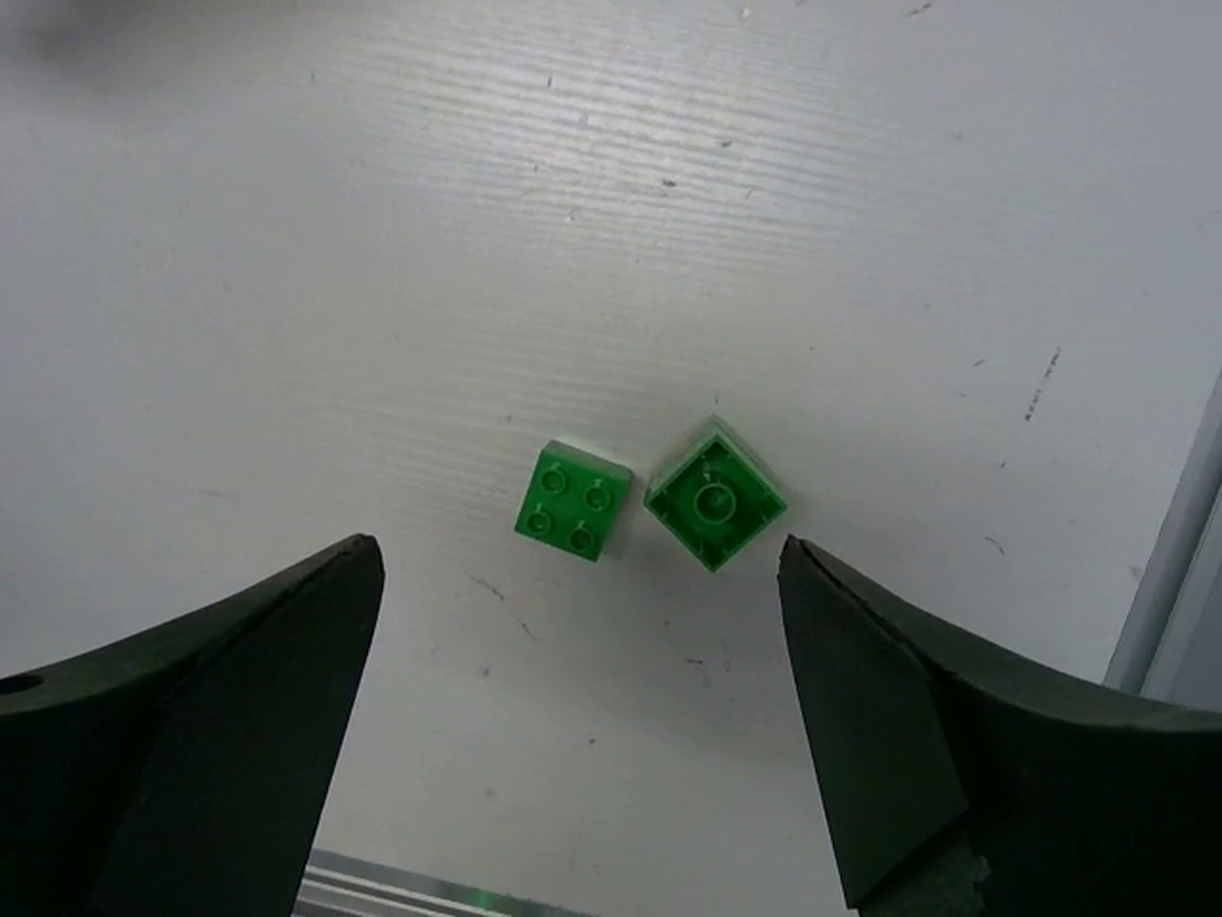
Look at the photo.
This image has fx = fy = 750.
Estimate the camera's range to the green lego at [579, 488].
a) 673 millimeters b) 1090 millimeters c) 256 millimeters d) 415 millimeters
c
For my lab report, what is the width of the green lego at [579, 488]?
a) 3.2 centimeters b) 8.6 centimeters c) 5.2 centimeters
a
